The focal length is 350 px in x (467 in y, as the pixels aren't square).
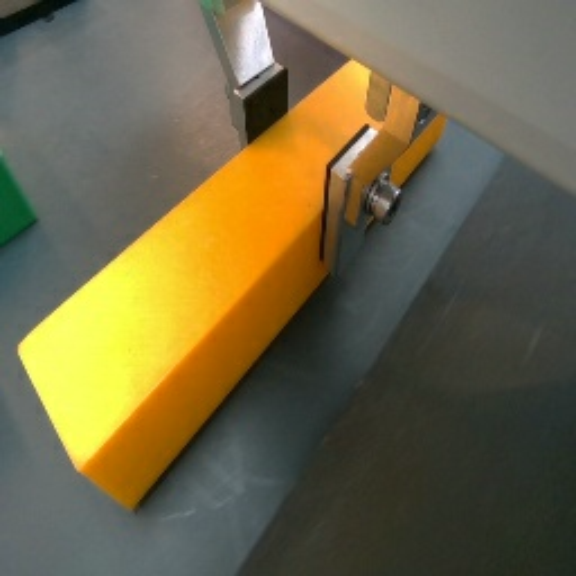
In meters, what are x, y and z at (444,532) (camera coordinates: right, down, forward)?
(0.036, 0.041, 0.077)

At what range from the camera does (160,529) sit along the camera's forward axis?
115 millimetres

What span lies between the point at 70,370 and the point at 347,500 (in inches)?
3.15

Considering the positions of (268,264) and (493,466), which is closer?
(493,466)

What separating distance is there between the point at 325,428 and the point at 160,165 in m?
0.129

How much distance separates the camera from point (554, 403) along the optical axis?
8.2 centimetres

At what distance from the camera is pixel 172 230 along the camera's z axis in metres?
0.113

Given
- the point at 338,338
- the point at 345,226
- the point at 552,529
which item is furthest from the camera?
the point at 338,338

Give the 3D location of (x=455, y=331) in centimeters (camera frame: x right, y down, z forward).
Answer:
(5.9, 1.1, 11.8)

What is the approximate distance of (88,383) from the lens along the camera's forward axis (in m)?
0.091

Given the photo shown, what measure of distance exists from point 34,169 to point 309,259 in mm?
150

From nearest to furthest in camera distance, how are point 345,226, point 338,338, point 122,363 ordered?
point 122,363 < point 345,226 < point 338,338

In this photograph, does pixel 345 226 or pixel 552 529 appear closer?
pixel 552 529

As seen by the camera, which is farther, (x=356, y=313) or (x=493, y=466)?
(x=356, y=313)

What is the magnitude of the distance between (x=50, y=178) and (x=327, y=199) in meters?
0.147

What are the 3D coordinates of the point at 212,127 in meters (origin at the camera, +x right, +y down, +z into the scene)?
(-0.039, -0.068, 0.197)

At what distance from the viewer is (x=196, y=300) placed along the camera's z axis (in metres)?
0.102

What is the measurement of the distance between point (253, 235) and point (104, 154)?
4.64 inches

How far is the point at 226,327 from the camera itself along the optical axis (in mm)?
103

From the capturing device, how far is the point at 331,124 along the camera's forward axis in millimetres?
137

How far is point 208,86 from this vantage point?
0.212 metres

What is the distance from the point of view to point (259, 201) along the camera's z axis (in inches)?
4.69

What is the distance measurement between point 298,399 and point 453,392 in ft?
0.182
